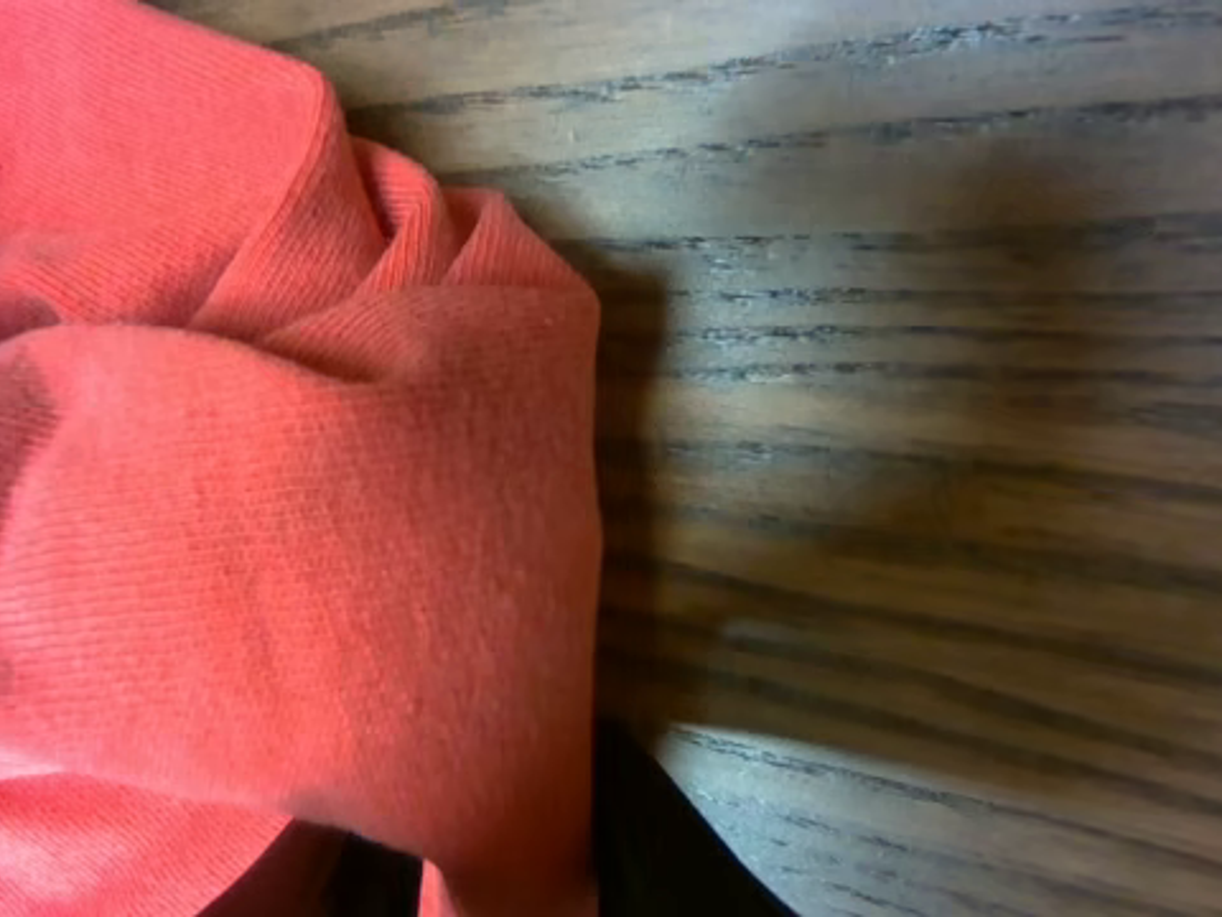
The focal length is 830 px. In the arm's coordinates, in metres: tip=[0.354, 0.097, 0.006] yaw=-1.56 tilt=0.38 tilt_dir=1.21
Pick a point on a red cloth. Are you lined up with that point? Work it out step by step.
Red cloth: at (184, 610)
Going straight down, the gripper lands at: (495, 758)
Gap right in the image: about -0.027 m
Gap up in the image: about 0.022 m
Image right, in the arm's axes = (cos(yaw), sin(yaw)) = (cos(-1.56), sin(-1.56)) = (0.011, -1.000)
Image up, in the arm's axes = (-sin(yaw), cos(yaw)) = (1.000, 0.011)
Move = gap right * image right + gap up * image up = -0.027 * (0.011, -1.000) + 0.022 * (1.000, 0.011) = (0.022, 0.027) m
Target = tip + move = (0.354, 0.097) + (0.022, 0.027) = (0.376, 0.124) m
Distance to move = sqrt(0.022^2 + 0.027^2) = 0.035 m
Lined up (within 0.02 m)? 0.035 >= 0.02, so no
